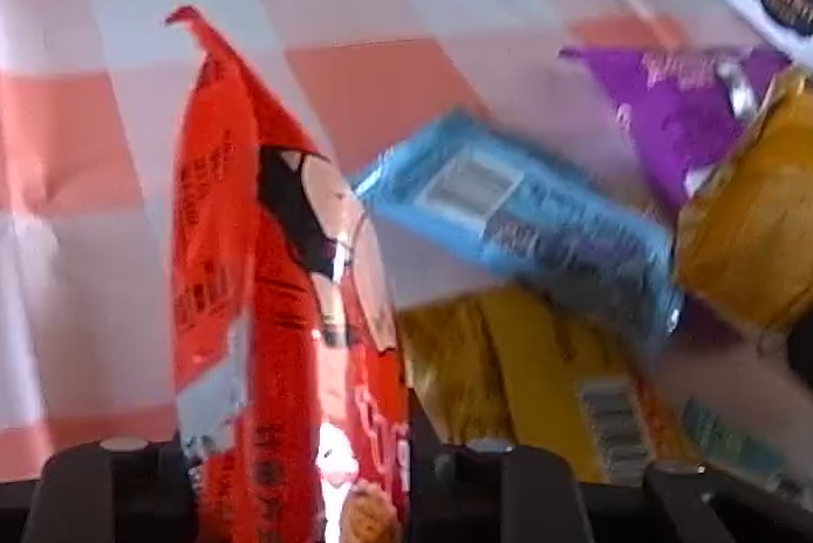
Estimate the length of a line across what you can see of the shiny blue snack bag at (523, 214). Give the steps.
Actual size ≈ 8.5 cm
Edge pixels: (391, 148), (680, 293)
Size in pixels = √((680 − 391)² + (293 − 148)²) = 323 px
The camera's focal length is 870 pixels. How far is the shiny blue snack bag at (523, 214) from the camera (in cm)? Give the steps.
Distance = focal length × actual size ÷ size in pixels = 870 × 8.5 ÷ 323 = 22.9 cm
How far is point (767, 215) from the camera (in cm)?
16.6
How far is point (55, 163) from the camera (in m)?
0.228
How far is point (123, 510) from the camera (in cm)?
9.3
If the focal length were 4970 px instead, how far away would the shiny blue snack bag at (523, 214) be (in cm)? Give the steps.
Distance = focal length × actual size ÷ size in pixels = 4970 × 8.5 ÷ 323 = 130.8 cm
